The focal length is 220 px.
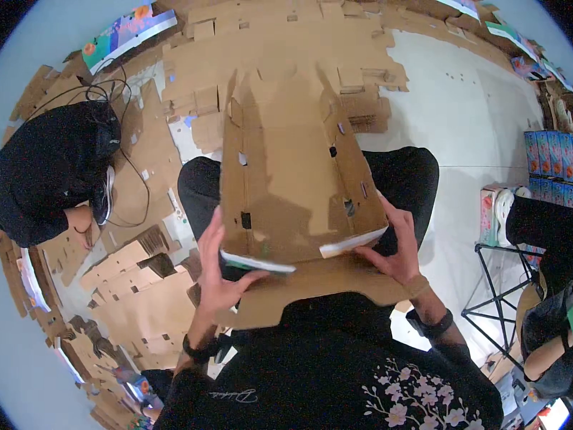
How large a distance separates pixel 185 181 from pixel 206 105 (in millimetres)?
312

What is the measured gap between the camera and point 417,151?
0.483 meters

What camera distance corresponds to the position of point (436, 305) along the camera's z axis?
316 millimetres

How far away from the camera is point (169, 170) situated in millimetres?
735

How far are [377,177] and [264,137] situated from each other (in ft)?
1.059

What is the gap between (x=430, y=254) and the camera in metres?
0.776

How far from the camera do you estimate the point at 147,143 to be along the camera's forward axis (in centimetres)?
70.9

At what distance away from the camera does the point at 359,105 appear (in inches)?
24.47

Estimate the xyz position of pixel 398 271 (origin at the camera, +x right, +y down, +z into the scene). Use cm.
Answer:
(18.8, 9.2, 32.4)

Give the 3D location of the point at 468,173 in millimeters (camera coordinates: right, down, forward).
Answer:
(745, -183, 661)

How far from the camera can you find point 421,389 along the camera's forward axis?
6.02 inches

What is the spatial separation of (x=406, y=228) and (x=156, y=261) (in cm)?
80.0

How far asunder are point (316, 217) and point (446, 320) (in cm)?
36.9

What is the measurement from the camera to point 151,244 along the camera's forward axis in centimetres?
69.0

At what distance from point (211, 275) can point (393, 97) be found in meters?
0.794

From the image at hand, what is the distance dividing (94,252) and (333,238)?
44.52 inches

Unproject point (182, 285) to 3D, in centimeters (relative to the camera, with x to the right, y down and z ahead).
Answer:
(-37.2, 24.7, 69.5)

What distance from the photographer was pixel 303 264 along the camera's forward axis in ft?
1.299
